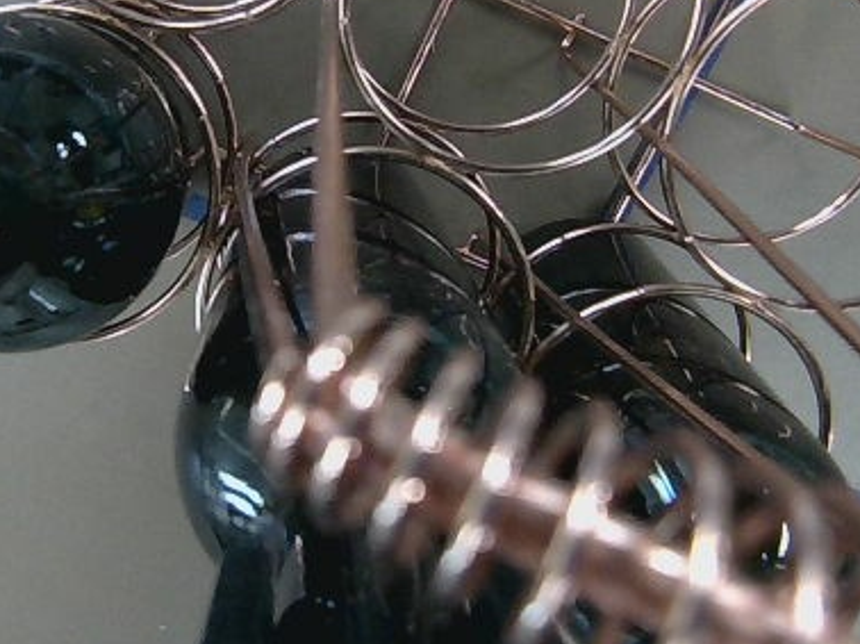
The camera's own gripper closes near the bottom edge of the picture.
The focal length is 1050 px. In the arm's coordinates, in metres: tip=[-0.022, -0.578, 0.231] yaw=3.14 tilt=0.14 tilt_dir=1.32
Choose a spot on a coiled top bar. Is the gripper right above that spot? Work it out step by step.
Coiled top bar: at (626, 545)
Going straight down, the gripper lands at: (345, 244)
Gap right in the picture ≈ 0.025 m
Gap up in the picture ≈ 0.036 m, ignoring height (the point only appears below the landing spot because of the viewpoint)
Picture right, in the arm's axes = (cos(yaw), sin(yaw)) = (cos(3.14), sin(3.14)) = (-1.000, 0.002)
Picture up, in the arm's axes = (-sin(yaw), cos(yaw)) = (-0.002, -1.000)
Move = gap right × picture right + gap up × picture up = 0.025 × (-1.000, 0.002) + 0.036 × (-0.002, -1.000) = (-0.025, -0.036) m
New position = tip + move = (-0.022, -0.578) + (-0.025, -0.036) = (-0.047, -0.614) m
Distance to move = √((-0.025)² + (-0.036)²) = 0.044 m
Lined up (within 0.02 m)? 0.044 ≥ 0.02, so no
